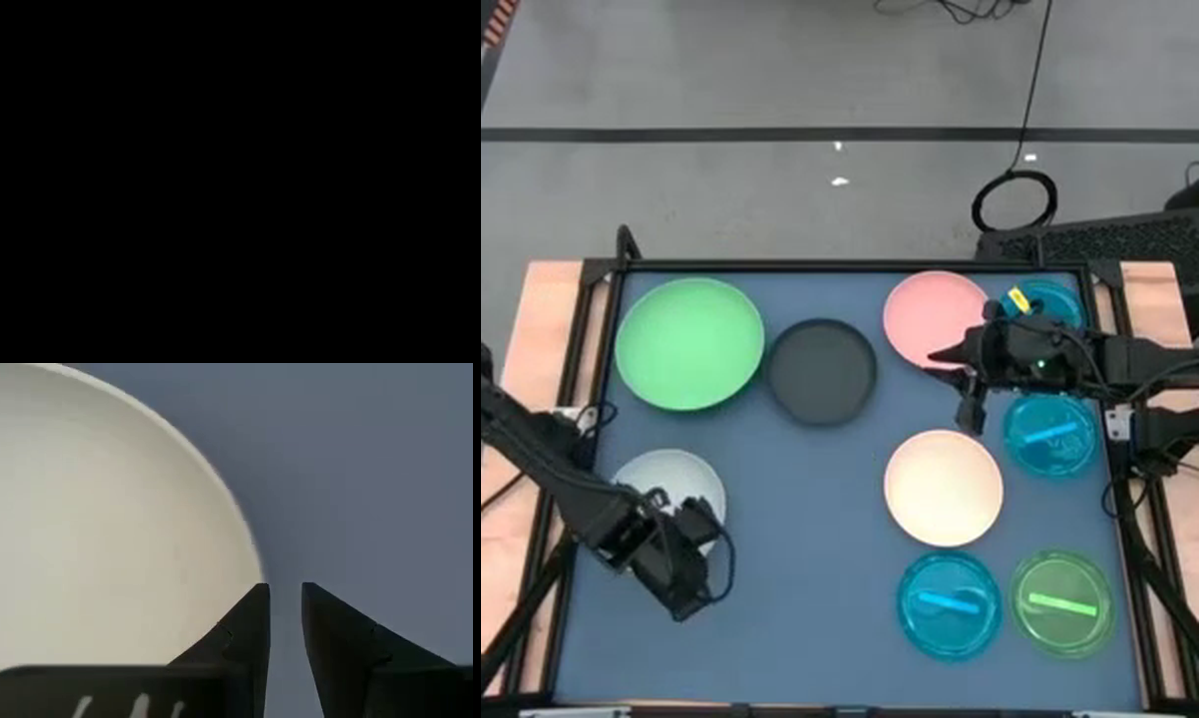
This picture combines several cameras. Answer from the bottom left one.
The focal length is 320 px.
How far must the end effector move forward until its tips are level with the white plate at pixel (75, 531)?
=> about 0.038 meters
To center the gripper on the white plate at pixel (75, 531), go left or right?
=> left
